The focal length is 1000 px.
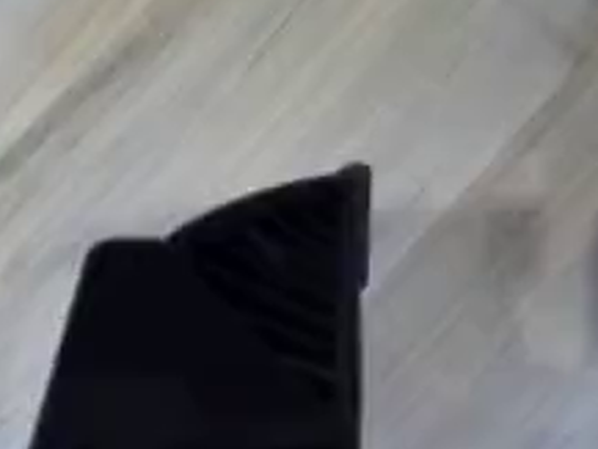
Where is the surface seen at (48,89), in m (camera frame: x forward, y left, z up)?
(0.389, 0.095, 0.052)

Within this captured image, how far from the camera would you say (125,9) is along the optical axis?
390 millimetres

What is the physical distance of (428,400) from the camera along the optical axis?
37.2cm

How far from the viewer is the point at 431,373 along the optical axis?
0.373m

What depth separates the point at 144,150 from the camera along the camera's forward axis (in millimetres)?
385

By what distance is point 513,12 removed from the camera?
15.01 inches

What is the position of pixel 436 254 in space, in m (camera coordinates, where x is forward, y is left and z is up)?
(0.376, -0.052, -0.011)

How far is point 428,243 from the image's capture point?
0.377 m

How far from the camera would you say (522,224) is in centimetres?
37.5

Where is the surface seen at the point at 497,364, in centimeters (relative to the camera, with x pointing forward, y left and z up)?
(37.2, -7.4, -5.2)

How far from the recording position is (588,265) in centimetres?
37.3

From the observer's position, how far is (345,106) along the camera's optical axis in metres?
0.382
